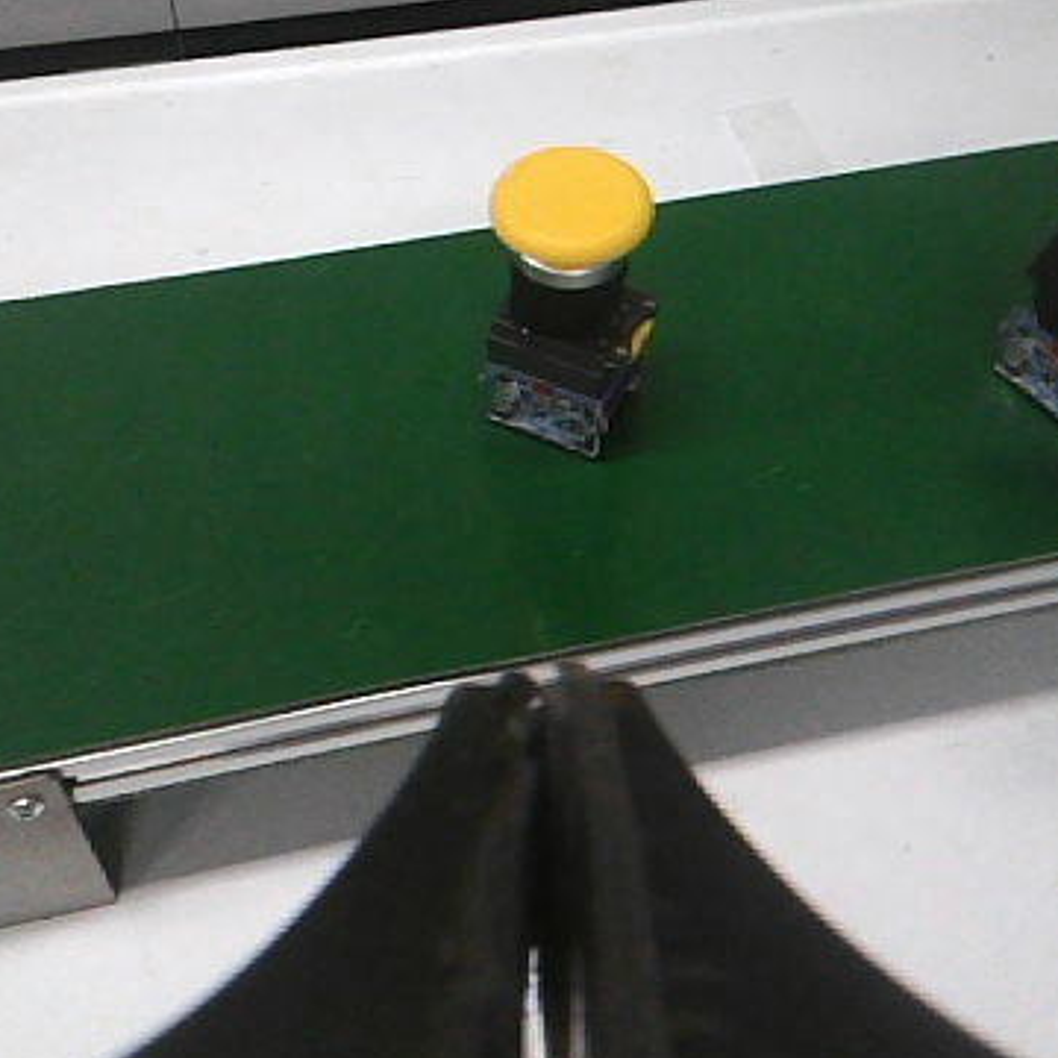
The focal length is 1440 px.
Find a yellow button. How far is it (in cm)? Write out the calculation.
Pixel: (574, 210)
Edge pixels: (492, 208), (653, 208)
Apparent span = 653 - 492 = 161 px
Actual span: about 3.6 cm
Distance = focal length * actual span / apparent span = 1440 * 3.6 / 161 = 32.2 cm
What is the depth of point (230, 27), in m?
0.594
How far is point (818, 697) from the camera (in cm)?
41.4
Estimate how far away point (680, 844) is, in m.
0.089
